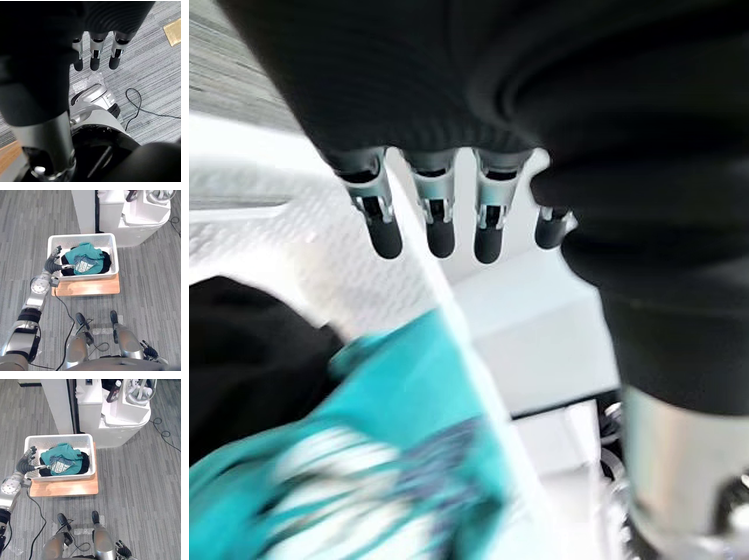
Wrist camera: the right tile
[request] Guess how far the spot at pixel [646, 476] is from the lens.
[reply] 12.5 cm
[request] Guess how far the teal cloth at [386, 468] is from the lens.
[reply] 17.1 cm
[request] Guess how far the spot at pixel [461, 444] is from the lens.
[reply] 20.0 cm
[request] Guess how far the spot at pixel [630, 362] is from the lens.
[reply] 8.9 cm
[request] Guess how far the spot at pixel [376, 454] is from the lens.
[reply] 17.2 cm
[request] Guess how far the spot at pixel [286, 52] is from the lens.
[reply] 6.6 cm
